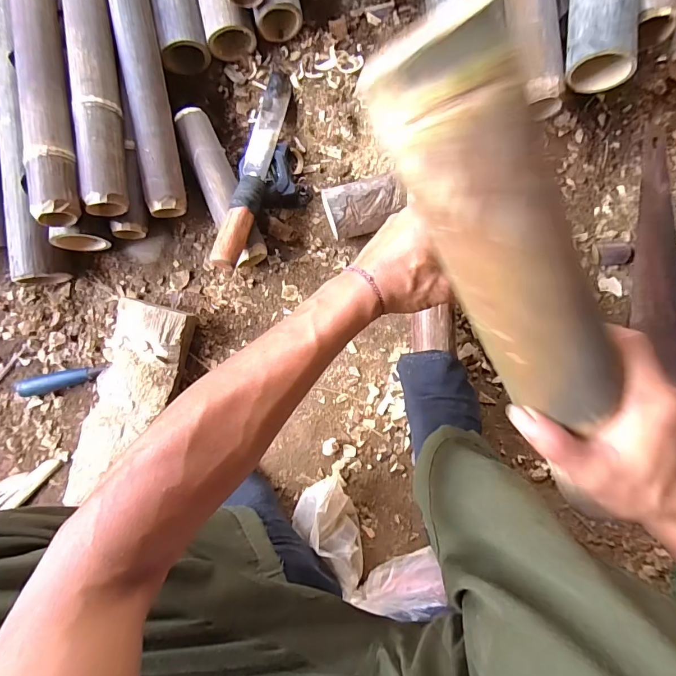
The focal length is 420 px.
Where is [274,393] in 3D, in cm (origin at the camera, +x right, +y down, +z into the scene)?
(-4.2, 3.4, 28.0)

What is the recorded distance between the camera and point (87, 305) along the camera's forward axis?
0.64m

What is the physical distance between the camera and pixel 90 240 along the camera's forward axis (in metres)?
0.58

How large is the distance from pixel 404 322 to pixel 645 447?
37.8 centimetres

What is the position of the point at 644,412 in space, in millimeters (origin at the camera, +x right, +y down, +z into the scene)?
(183, 42, 258)

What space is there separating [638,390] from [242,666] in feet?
1.13

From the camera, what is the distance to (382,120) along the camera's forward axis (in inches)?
7.17

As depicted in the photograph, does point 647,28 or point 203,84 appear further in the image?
point 203,84

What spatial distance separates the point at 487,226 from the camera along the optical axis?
20.4cm

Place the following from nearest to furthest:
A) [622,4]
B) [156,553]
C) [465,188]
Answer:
[465,188]
[156,553]
[622,4]

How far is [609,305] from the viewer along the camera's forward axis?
23.86 inches

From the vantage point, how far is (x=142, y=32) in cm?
54.5

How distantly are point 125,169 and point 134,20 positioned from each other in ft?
0.68

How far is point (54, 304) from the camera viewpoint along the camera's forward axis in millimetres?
630

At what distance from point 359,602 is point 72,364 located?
52.0 cm

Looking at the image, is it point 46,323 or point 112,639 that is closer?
point 112,639

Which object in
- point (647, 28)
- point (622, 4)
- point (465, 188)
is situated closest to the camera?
point (465, 188)

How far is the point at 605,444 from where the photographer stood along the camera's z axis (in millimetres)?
264

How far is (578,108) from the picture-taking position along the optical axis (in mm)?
614

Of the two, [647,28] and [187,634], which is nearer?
[187,634]

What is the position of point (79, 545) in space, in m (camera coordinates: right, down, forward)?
(-0.131, 0.103, 0.226)

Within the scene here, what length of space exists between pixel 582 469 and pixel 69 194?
0.59m

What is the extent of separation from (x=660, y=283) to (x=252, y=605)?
0.64m
